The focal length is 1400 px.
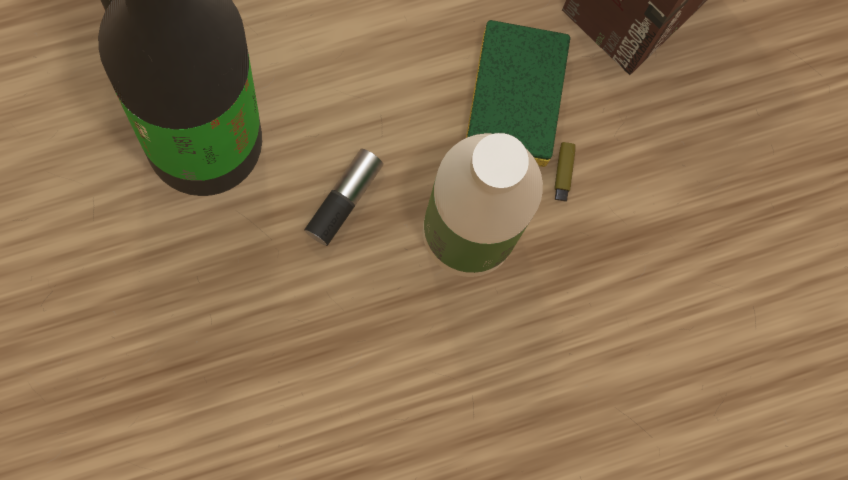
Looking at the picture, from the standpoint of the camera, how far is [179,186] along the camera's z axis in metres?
0.888

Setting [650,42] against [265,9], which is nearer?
[650,42]

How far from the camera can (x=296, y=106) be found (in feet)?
3.017

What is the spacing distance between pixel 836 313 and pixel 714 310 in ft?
0.265

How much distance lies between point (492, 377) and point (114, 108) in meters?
0.301

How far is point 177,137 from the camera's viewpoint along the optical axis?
30.37 inches

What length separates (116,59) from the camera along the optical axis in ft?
2.322

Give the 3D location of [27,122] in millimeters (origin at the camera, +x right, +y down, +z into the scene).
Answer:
(-257, -76, 906)

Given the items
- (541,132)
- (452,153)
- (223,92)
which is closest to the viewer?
(223,92)

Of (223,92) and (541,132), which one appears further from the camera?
(541,132)

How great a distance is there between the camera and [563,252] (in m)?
0.911

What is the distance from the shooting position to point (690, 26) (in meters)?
0.949

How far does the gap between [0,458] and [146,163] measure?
0.675 feet

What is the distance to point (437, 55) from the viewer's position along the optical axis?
0.933 meters

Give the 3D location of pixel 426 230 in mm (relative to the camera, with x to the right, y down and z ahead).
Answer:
(2, -6, 878)

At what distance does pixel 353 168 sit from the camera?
0.896 metres

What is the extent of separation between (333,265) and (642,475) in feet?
0.778

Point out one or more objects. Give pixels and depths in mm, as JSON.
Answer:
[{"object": "bottle", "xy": [481, 203], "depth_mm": 765}, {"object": "sponge", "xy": [520, 86], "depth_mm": 907}]
